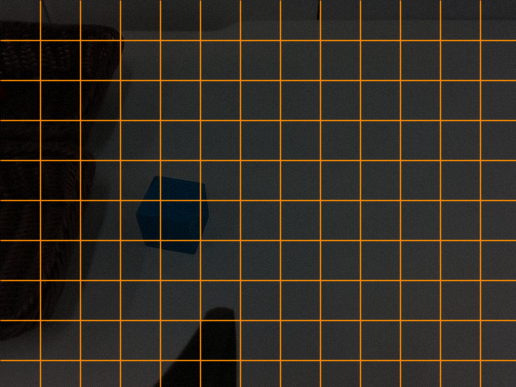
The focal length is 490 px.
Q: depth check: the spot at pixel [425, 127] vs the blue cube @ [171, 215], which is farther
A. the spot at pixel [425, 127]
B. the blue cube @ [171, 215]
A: A
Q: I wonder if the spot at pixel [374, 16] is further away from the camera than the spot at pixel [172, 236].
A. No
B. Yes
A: B
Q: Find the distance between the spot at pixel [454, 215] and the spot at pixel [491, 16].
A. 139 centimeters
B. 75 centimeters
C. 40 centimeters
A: C
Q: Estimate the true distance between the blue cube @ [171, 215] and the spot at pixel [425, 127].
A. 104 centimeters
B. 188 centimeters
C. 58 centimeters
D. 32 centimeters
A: D
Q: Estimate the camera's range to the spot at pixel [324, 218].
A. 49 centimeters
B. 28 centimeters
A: A
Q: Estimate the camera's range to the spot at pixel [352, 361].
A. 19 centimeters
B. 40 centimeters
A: B
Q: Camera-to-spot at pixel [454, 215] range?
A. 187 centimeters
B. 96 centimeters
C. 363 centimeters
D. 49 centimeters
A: D
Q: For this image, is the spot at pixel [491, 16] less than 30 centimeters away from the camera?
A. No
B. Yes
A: A
